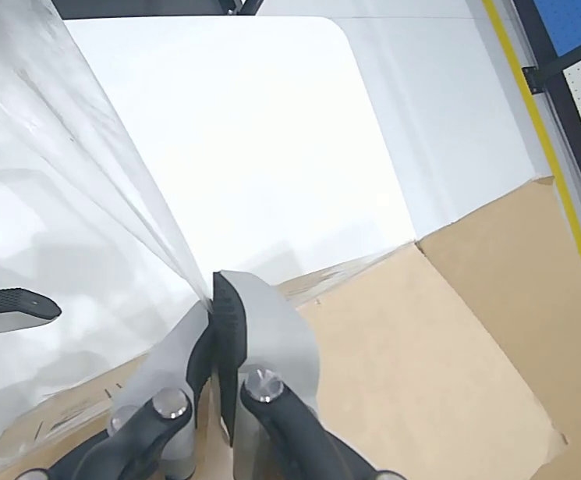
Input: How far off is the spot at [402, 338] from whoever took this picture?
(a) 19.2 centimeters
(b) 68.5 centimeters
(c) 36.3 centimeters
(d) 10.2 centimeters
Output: a
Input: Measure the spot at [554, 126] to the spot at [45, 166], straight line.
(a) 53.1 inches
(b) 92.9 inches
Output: b
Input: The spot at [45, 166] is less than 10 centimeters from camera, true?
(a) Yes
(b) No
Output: b
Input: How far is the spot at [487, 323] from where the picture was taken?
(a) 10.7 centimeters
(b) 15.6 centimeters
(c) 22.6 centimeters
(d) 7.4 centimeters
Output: c
